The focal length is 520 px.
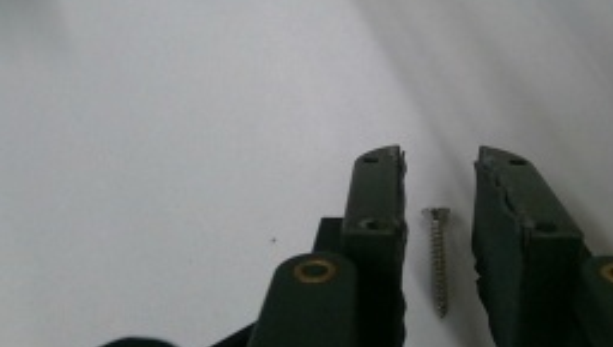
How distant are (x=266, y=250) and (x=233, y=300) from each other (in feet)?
0.047

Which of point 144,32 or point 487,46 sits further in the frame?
point 144,32

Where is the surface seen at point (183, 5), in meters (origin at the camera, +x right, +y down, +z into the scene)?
(-0.037, -0.052, 0.165)

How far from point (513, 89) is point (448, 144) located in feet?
0.073

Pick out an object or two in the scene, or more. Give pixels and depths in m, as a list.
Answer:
- small steel screw [437,262]: 0.119 m
- white table [120,104]: 0.160 m

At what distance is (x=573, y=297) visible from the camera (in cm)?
6.6

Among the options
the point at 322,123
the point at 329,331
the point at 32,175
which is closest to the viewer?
the point at 329,331

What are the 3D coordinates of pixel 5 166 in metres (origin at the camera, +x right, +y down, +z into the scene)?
(-0.086, -0.002, 0.165)

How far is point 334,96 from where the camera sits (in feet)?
0.461

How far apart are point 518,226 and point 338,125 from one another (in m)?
0.073

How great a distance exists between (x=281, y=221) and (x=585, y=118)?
80 millimetres

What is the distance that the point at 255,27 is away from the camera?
0.509 ft

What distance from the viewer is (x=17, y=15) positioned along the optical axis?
0.184 m

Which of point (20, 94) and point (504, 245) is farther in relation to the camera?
point (20, 94)

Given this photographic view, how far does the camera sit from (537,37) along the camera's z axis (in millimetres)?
128

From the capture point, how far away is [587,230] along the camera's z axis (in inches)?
4.37

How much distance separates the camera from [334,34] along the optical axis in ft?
0.481

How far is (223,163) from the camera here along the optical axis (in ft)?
0.473
